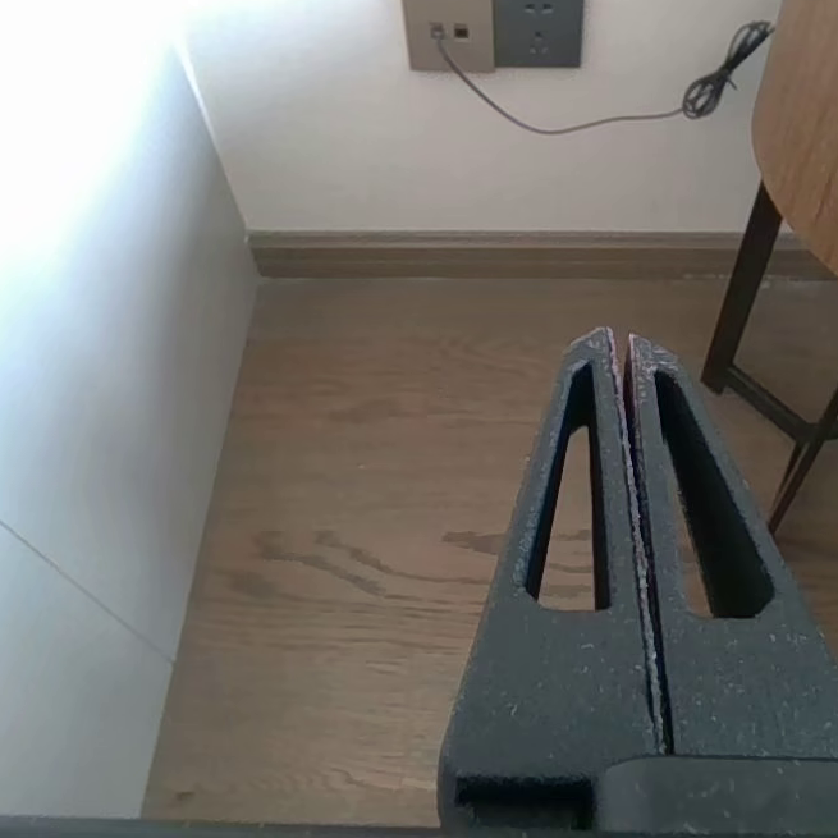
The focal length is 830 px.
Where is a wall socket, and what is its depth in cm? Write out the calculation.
Pixel: (450, 8)
Endpoints: (404, 28), (493, 28)
Span in pixels = 493 − 404 = 89 px
Real span ≈ 8.6 cm
Distance = focal length × real span / span in pixels = 830 × 8.6 / 89 = 80.2 cm
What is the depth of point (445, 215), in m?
1.03
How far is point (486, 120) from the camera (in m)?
0.91
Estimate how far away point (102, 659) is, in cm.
68.2
